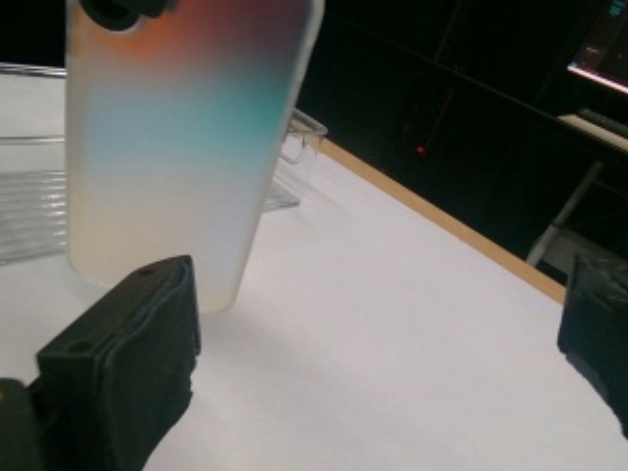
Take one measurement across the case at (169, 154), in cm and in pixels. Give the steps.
Physical size: about 7.9 cm
Edge pixels: (66, 153), (276, 156)
Apparent size = sqrt((276 - 66)^2 + (156 - 153)^2) = 210 px
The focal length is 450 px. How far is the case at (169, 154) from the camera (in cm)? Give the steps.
Distance = focal length * physical size / apparent size = 450 * 7.9 / 210 = 16.9 cm
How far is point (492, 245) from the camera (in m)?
0.54
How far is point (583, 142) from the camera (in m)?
1.03
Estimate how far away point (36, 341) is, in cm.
20.9
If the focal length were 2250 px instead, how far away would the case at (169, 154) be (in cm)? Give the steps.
Distance = focal length * physical size / apparent size = 2250 * 7.9 / 210 = 84.6 cm
